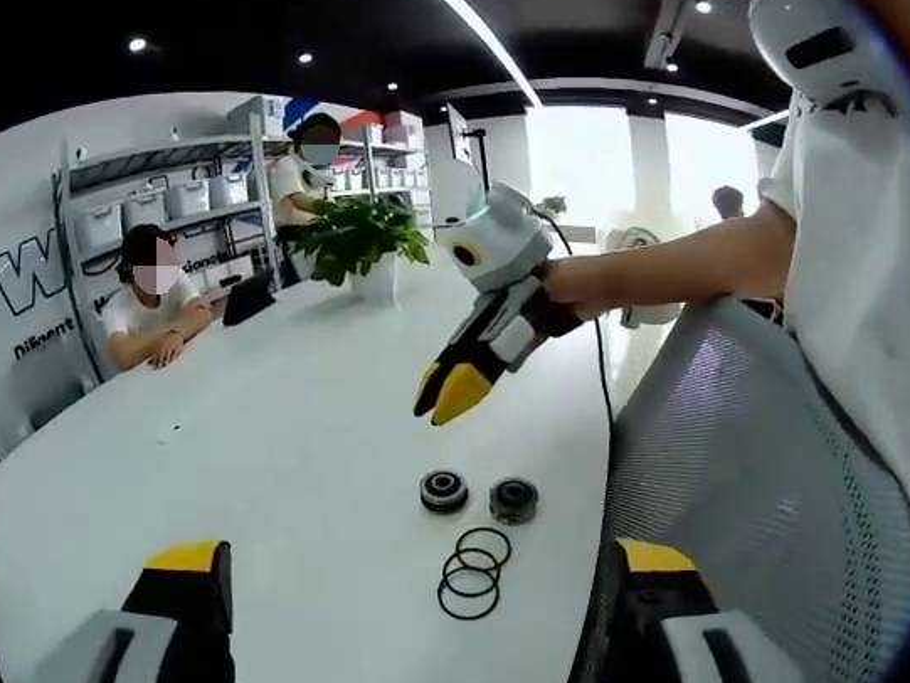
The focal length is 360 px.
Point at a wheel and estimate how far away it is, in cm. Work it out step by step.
Location: (443, 492)
Edges: (420, 496), (467, 488)
Apparent size = √((467 − 420)² + (496 − 488)²) = 48 px
Real size ≈ 4.1 cm
Distance = focal length × real size / apparent size = 360 × 4.1 / 48 = 30.7 cm
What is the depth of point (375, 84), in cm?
332.6
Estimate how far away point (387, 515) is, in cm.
30.0
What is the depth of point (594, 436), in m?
0.36
